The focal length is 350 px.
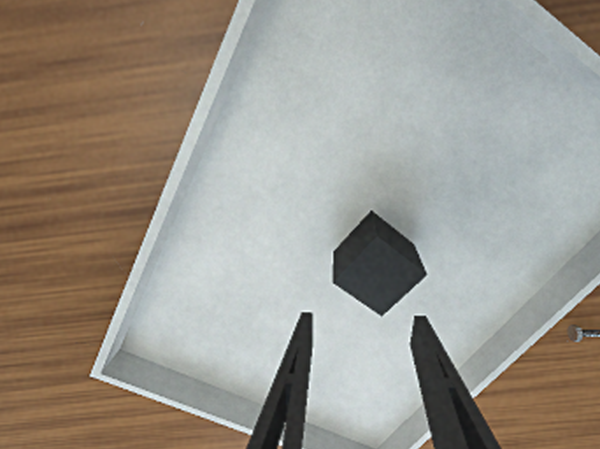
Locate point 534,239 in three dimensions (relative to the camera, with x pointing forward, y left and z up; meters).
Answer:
(0.167, -0.122, -0.008)

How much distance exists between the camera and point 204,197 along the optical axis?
0.179 meters

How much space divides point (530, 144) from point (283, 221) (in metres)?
0.122

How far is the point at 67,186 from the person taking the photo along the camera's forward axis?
0.188 meters

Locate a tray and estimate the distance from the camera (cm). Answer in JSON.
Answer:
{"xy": [409, 135], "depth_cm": 15.5}

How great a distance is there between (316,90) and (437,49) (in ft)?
0.172

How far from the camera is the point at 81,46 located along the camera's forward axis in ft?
0.527

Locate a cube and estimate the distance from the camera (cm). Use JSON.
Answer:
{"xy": [376, 263], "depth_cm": 14.9}

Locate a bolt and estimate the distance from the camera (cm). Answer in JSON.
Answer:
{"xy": [578, 332], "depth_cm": 18.1}

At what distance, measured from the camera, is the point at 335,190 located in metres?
0.169

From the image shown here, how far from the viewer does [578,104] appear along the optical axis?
0.141m

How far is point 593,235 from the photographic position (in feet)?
0.535

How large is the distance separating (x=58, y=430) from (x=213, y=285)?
0.599 feet

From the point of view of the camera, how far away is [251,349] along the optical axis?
0.216 metres

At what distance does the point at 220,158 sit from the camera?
17.0 centimetres

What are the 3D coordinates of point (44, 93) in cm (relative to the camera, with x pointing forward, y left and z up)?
(17.1, 10.9, 5.6)

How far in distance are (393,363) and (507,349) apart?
6.7 cm
